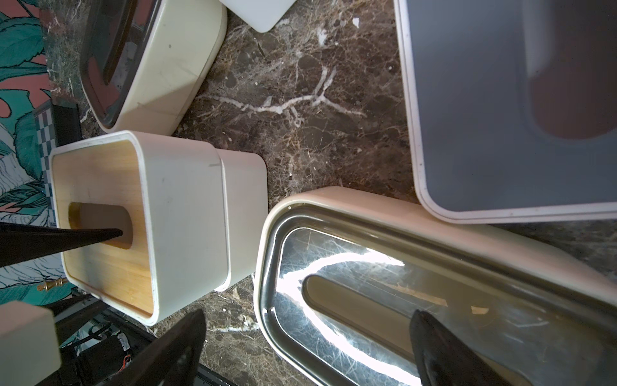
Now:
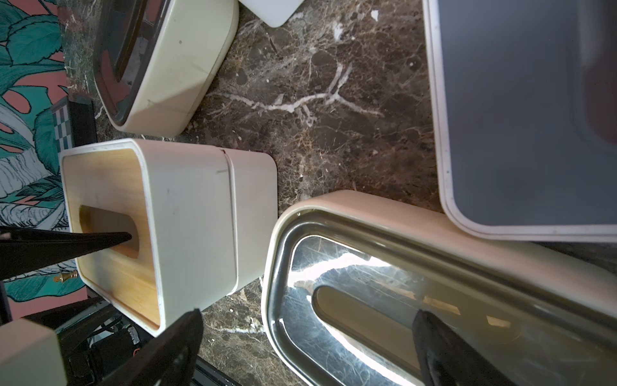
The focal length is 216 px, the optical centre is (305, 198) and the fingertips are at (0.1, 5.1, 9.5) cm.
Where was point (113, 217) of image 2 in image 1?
[106, 216]
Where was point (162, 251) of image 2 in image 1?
[156, 238]
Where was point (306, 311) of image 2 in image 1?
[296, 301]
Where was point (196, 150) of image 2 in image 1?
[190, 144]
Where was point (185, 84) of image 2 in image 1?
[175, 86]
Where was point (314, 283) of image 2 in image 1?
[304, 273]
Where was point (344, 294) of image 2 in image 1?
[331, 281]
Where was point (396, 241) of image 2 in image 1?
[379, 229]
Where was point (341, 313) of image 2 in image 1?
[329, 300]
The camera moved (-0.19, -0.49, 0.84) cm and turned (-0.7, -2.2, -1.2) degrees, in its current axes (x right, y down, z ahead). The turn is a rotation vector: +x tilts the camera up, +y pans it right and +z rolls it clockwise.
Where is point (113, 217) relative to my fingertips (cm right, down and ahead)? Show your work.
In image 1: (106, 216)
Lens distortion: small
With the camera's turn undone = (106, 216) rotated by (0.7, 2.2, 1.2) degrees = (121, 209)
Parallax in x = 121 - 113 = 8 px, too small to triangulate
Depth by eye ≈ 16.6 cm
Right of the camera = (x - centre x) * depth / focal length = (113 - 305) * 16.6 / 216 = -14.8 cm
Down from the camera = (y - centre y) * depth / focal length = (217 - 198) * 16.6 / 216 = 1.5 cm
From the fingertips = (right, down, depth) - fingertips = (-14.8, 1.5, 16.6) - (0.1, 5.1, 9.5) = (-14.9, -3.6, 7.1) cm
Between the fingers? no
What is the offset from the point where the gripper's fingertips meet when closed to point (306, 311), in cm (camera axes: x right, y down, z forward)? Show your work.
In image 1: (296, 301)
Lens distortion: small
With the camera's turn undone = (296, 301) rotated by (0.7, 2.2, 1.2) degrees = (302, 298)
Parallax in y = 298 - 311 = -13 px
Pixels from centre = 298 - 198 = 100 px
Depth = (focal length * move down - pixels from centre * move ahead) / parallax = (216 * (-0.49) - 100 * 0.84) / (-13) = (-105.84 - 84) / (-13) = -189.84 / (-13) = 14.6 cm
Right of the camera ≈ 0.1 cm
Down from the camera ≈ 7.1 cm
From the fingertips = (right, down, depth) - fingertips = (0.1, 7.1, 14.6) - (0.1, 5.1, 9.5) = (0.0, 2.0, 5.1) cm
Between the fingers? no
